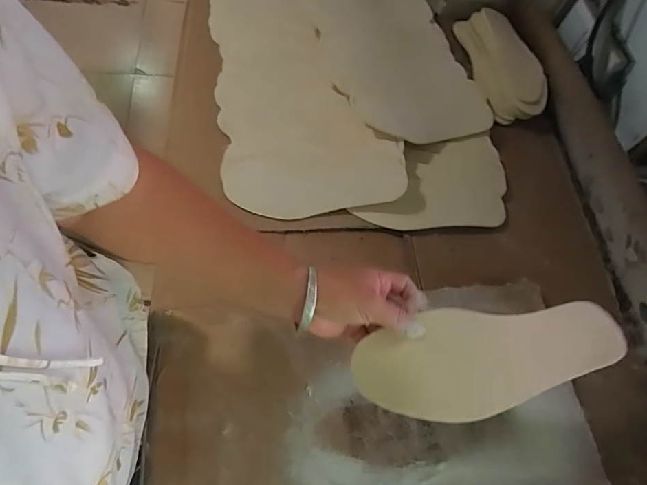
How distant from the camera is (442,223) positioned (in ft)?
2.185

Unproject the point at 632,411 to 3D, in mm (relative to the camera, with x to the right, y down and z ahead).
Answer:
(460, 251, 603)

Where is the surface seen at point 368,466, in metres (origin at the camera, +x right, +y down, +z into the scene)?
(0.055, 0.273, 0.492)

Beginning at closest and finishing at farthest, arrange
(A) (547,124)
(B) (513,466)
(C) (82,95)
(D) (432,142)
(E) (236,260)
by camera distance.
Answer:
1. (C) (82,95)
2. (E) (236,260)
3. (B) (513,466)
4. (D) (432,142)
5. (A) (547,124)

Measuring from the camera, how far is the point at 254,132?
2.224 ft

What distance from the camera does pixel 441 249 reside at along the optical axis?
65.1 cm

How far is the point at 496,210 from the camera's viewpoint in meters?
0.693

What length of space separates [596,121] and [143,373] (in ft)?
2.728

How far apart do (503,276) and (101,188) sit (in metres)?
0.562

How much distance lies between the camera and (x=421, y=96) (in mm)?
716

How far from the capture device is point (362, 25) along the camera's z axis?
2.503 ft

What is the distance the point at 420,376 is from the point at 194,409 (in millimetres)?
299

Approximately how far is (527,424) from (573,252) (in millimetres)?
316

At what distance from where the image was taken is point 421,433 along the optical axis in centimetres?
51.5

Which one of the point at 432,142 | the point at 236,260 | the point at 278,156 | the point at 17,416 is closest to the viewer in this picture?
the point at 17,416

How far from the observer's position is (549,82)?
2.525 ft

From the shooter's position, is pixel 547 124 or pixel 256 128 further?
pixel 547 124

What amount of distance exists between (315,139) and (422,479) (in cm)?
50.2

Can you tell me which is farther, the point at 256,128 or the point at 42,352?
the point at 256,128

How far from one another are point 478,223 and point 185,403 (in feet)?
1.714

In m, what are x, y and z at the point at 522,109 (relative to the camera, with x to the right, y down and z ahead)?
(0.387, -0.259, 0.785)

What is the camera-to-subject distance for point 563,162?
0.780 metres

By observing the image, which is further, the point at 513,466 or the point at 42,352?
the point at 513,466
